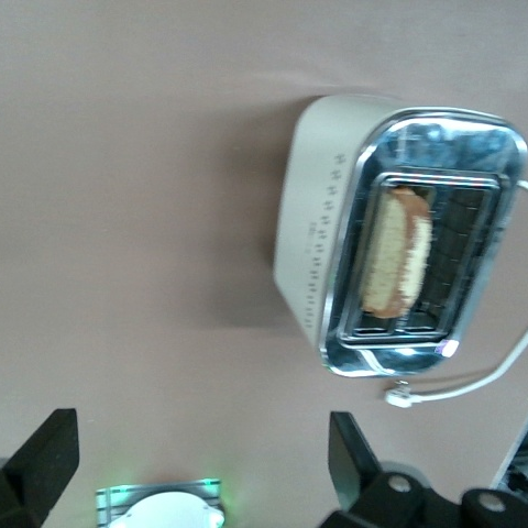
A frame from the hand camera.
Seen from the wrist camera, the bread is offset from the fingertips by 13.6 cm right.
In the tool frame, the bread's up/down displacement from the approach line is 6.1 cm up.
